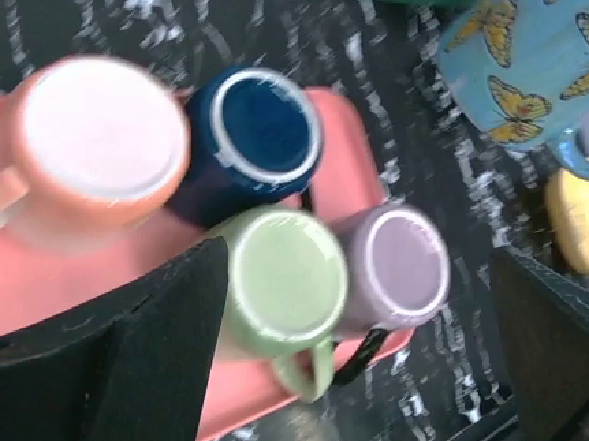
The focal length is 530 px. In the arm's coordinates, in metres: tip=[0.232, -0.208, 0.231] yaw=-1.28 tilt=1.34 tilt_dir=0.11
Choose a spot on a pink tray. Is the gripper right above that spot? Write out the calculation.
Pink tray: at (3, 286)
Where the gripper would land: (130, 337)
Gap right in the picture ≈ -0.069 m
Gap up in the picture ≈ 0.020 m
Picture right, in the arm's axes = (cos(yaw), sin(yaw)) = (cos(-1.28), sin(-1.28)) = (0.287, -0.958)
Picture up, in the arm's axes = (-sin(yaw), cos(yaw)) = (0.958, 0.287)
Move = gap right × picture right + gap up × picture up = -0.069 × (0.287, -0.958) + 0.020 × (0.958, 0.287) = (-0.001, 0.072) m
Goal = tip + move = (0.232, -0.208) + (-0.001, 0.072) = (0.231, -0.136) m
Length of the move = √((-0.001)² + 0.072²) = 0.072 m
Lined up (within 0.02 m)? 0.072 ≥ 0.02, so no
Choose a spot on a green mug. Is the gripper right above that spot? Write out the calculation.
Green mug: at (289, 271)
Where the gripper would land: (130, 337)
Gap right in the picture ≈ 0.052 m
Gap up in the picture ≈ 0.031 m
Picture right, in the arm's axes = (cos(yaw), sin(yaw)) = (cos(-1.28), sin(-1.28)) = (0.287, -0.958)
Picture up, in the arm's axes = (-sin(yaw), cos(yaw)) = (0.958, 0.287)
Move = gap right × picture right + gap up × picture up = 0.052 × (0.287, -0.958) + 0.031 × (0.958, 0.287) = (0.045, -0.041) m
Goal = tip + move = (0.232, -0.208) + (0.045, -0.041) = (0.277, -0.249) m
Length of the move = √(0.045² + (-0.041)²) = 0.061 m
Lined up (within 0.02 m)? 0.061 ≥ 0.02, so no
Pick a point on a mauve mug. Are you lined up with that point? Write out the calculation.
Mauve mug: at (395, 247)
Where the gripper would land: (130, 337)
Gap right in the picture ≈ 0.130 m
Gap up in the picture ≈ 0.060 m
Picture right, in the arm's axes = (cos(yaw), sin(yaw)) = (cos(-1.28), sin(-1.28)) = (0.287, -0.958)
Picture up, in the arm's axes = (-sin(yaw), cos(yaw)) = (0.958, 0.287)
Move = gap right × picture right + gap up × picture up = 0.130 × (0.287, -0.958) + 0.060 × (0.958, 0.287) = (0.095, -0.107) m
Goal = tip + move = (0.232, -0.208) + (0.095, -0.107) = (0.327, -0.315) m
Length of the move = √(0.095² + (-0.107)²) = 0.143 m
Lined up (within 0.02 m)? 0.143 ≥ 0.02, so no
